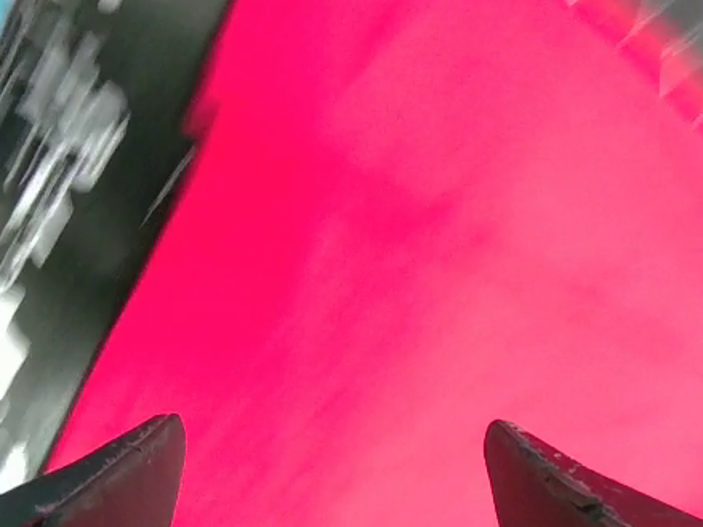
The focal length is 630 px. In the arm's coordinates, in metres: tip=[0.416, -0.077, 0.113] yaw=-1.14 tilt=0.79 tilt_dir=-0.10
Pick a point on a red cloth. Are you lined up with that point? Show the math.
Red cloth: pixel (452, 223)
Spot straight below the gripper: (216, 358)
Error right in the picture: about 0.104 m
Error up in the picture: about 0.051 m
Picture right, in the arm's axes = (cos(yaw), sin(yaw)) = (cos(-1.14), sin(-1.14)) = (0.418, -0.909)
Picture up, in the arm's axes = (-sin(yaw), cos(yaw)) = (0.909, 0.418)
Move = error right * picture right + error up * picture up = 0.104 * (0.418, -0.909) + 0.051 * (0.909, 0.418) = (0.090, -0.073) m
Goal = tip + move = (0.416, -0.077) + (0.090, -0.073) = (0.506, -0.150) m
Length of the move = sqrt(0.090^2 + (-0.073)^2) = 0.116 m
Lined up (within 0.02 m)? 0.116 >= 0.02, so no
